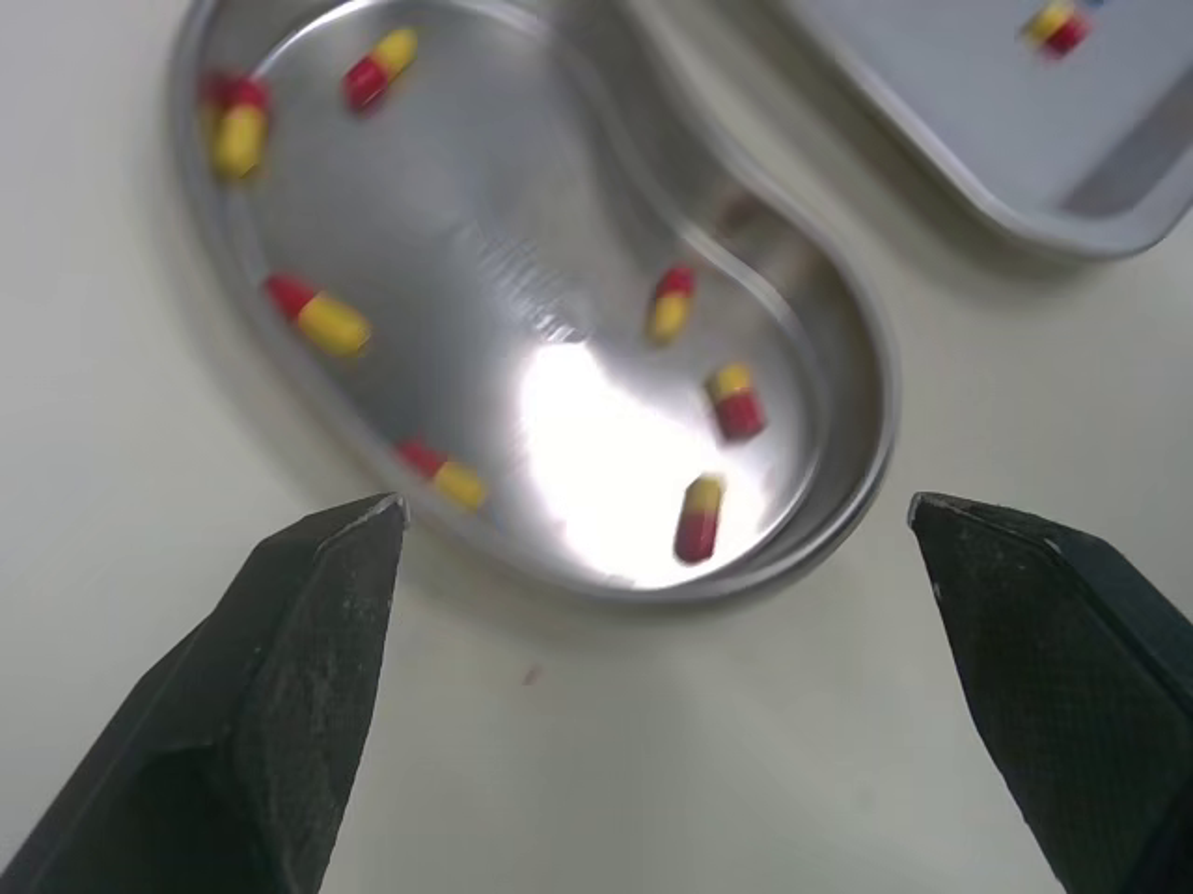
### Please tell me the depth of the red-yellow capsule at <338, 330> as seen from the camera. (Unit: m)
Looks like 0.149 metres.

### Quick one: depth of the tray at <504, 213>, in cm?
Around 17.0 centimetres.

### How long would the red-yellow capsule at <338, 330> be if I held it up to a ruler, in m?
I'd put the red-yellow capsule at <338, 330> at 0.023 metres.

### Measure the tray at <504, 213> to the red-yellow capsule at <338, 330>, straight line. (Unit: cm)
Looks like 4.8 centimetres.

